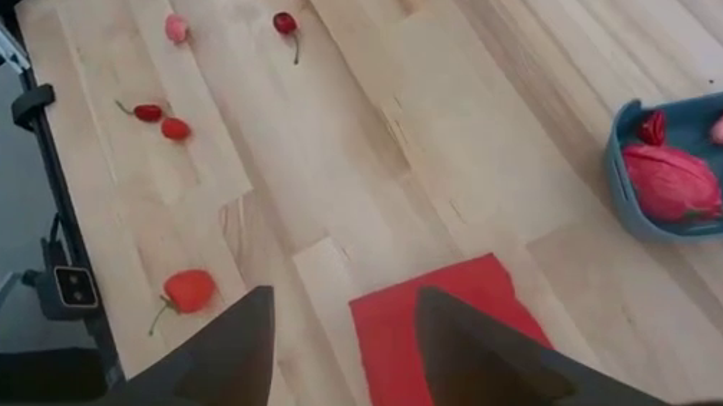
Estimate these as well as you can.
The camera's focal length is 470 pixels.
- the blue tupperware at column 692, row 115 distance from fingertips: 14.8 in
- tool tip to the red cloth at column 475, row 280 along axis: 9.1 in
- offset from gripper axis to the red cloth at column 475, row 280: 4.8 in right / 4.6 in down
